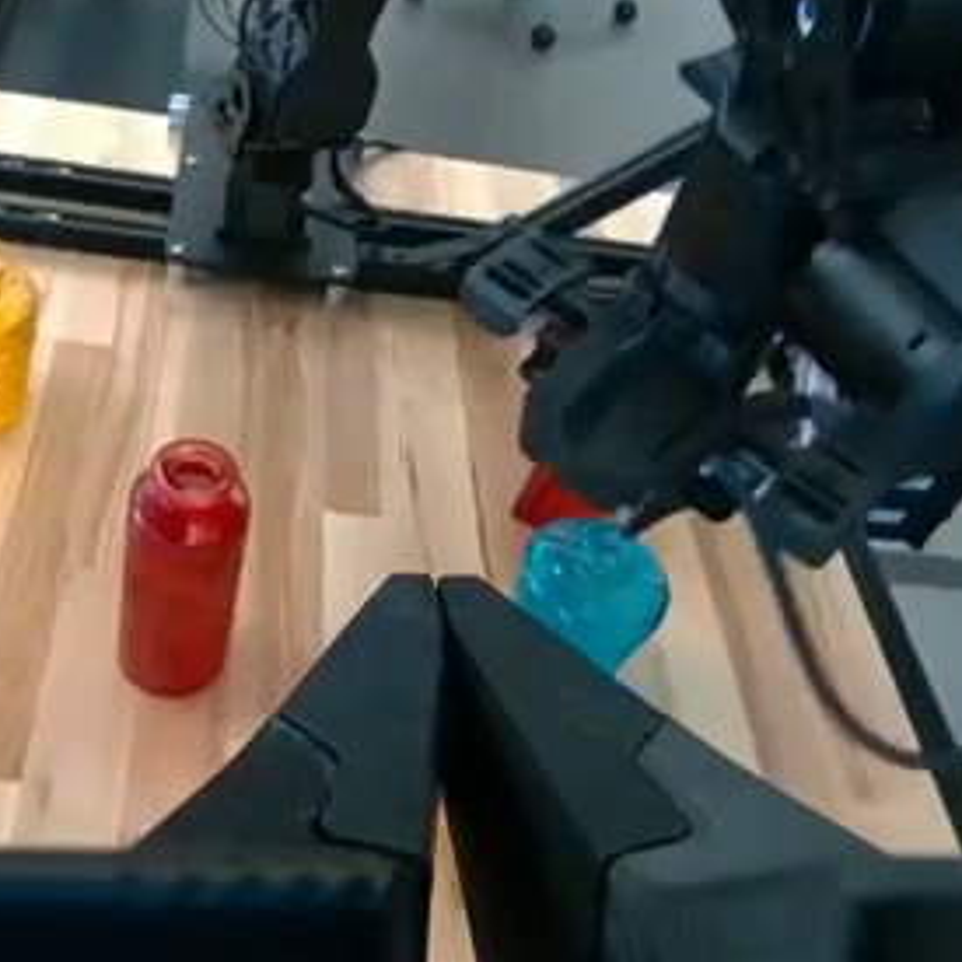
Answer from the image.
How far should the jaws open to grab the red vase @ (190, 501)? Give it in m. I'd put it at 0.047 m.
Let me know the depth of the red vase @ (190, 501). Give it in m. The camera is 0.457 m from the red vase @ (190, 501).
